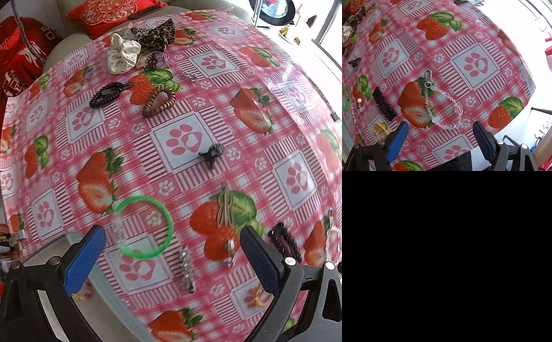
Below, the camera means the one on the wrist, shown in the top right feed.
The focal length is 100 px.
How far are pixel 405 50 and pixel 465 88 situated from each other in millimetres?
139

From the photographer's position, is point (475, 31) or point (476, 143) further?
point (475, 31)

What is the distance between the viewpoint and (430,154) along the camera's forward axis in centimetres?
15.2

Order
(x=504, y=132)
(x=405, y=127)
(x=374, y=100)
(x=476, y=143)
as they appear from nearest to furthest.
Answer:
(x=405, y=127)
(x=476, y=143)
(x=374, y=100)
(x=504, y=132)

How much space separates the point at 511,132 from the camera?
2.156ft

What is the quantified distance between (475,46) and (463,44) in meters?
0.021

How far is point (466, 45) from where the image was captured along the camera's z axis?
17.3 centimetres

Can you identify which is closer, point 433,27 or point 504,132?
point 433,27

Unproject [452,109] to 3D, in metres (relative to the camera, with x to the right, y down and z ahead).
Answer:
(0.010, 0.041, 0.161)

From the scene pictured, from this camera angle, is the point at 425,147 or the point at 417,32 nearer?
the point at 425,147

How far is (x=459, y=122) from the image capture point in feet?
0.518

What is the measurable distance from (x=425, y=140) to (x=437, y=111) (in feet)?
0.206

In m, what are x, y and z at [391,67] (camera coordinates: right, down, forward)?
(-0.115, -0.041, 0.175)

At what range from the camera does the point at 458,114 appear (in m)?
0.160

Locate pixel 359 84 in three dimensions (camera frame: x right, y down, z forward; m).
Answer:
(-0.231, -0.012, 0.178)

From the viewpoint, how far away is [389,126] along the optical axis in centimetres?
16.3

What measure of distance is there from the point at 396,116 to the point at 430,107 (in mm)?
75

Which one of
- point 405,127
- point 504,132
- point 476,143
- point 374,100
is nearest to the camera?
point 405,127

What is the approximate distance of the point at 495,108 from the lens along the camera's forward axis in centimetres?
15.6

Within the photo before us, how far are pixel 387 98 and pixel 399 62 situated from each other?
77mm

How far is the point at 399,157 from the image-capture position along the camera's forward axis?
6.07 inches

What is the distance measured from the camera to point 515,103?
0.498ft

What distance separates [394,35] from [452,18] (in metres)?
0.141
